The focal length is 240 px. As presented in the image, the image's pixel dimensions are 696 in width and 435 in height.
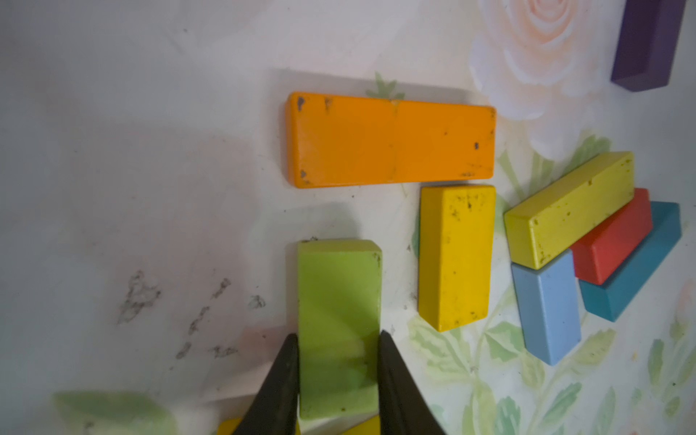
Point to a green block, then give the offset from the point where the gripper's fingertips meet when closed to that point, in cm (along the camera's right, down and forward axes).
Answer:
(339, 301), offset (0.0, -2.1, -1.0)

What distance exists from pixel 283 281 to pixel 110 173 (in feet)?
0.206

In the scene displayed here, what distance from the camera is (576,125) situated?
14.4cm

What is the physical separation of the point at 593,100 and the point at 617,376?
0.705ft

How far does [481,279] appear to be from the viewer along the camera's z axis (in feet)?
0.366

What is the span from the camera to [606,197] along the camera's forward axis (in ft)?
0.455

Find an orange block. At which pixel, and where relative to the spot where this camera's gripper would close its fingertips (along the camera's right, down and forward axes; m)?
[389, 140], offset (0.017, -0.074, -0.008)

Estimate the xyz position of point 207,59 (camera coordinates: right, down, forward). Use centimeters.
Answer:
(-4.2, -4.5, 7.7)

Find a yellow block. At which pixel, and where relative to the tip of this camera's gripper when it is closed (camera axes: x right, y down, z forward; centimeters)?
[455, 257], offset (5.0, -3.2, 0.9)

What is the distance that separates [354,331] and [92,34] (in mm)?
115

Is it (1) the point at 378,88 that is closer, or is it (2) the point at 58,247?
(2) the point at 58,247

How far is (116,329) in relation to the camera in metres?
0.078

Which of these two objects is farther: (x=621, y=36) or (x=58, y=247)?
(x=621, y=36)

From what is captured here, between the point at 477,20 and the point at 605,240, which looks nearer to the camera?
the point at 477,20

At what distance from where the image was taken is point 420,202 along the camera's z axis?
0.367 ft

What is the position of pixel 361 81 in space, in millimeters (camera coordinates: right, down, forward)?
(8, -47, 95)

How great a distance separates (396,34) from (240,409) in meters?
0.152

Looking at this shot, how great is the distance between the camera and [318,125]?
7.8 centimetres

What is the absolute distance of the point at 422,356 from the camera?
124 millimetres

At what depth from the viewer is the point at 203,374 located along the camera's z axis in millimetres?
89
